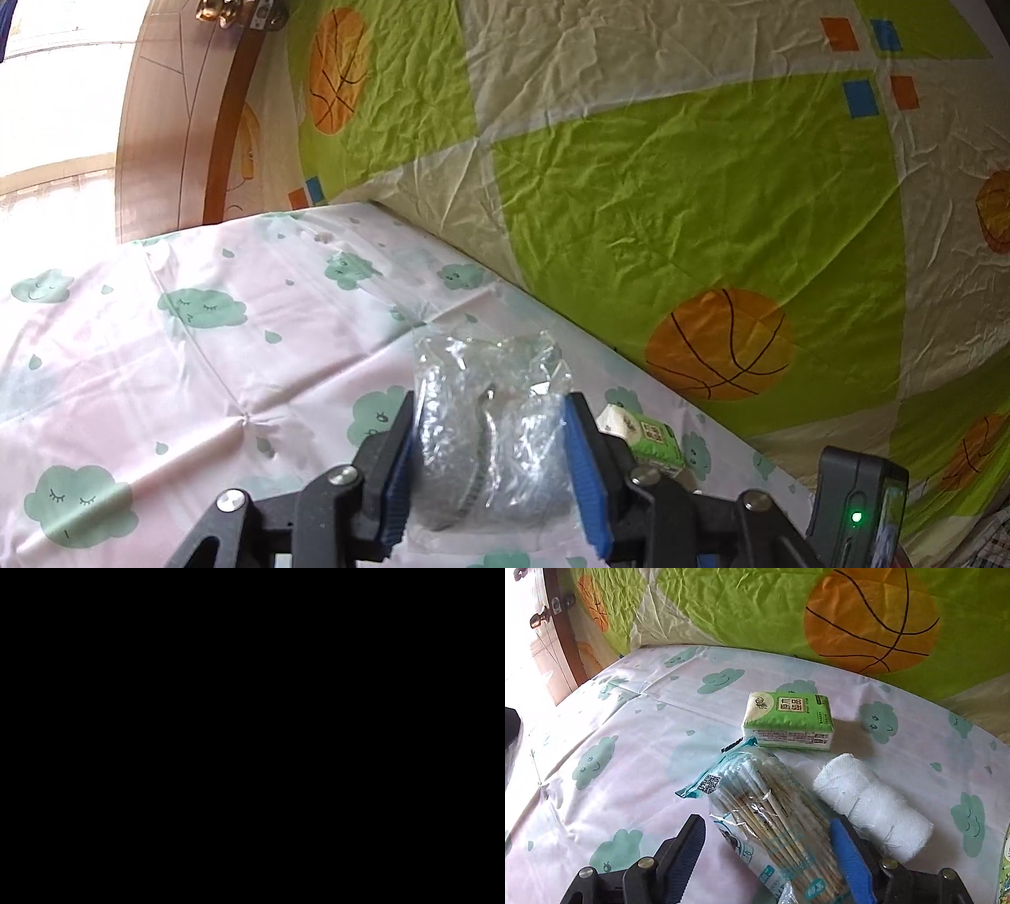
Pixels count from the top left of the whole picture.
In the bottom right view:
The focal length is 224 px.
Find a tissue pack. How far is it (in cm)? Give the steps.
Location: (787, 721)
Endpoints: (744, 716), (833, 723)
Size in the image = √((833 - 744)² + (723 - 716)²) = 89 px
Actual size ≈ 6.7 cm
Distance from the camera = focal length × actual size / size in the image = 224 × 6.7 / 89 = 16.9 cm
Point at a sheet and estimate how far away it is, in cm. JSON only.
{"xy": [637, 746], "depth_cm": 18.6}
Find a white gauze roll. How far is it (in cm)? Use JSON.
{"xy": [869, 807], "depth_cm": 11.4}
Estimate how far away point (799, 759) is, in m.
0.170
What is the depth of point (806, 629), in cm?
22.4
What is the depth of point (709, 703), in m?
0.226
